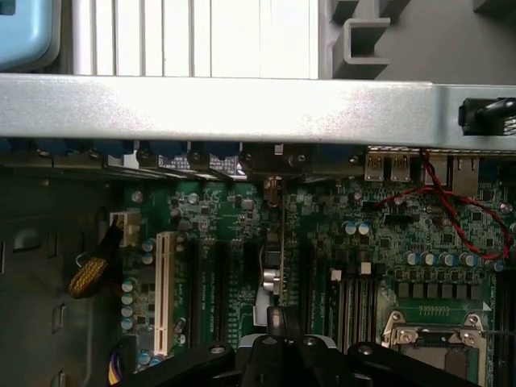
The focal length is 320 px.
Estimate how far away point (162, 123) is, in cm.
8.3
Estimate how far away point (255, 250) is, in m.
0.23
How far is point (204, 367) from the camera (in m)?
0.10
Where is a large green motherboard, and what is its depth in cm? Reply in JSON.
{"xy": [388, 276], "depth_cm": 23.2}
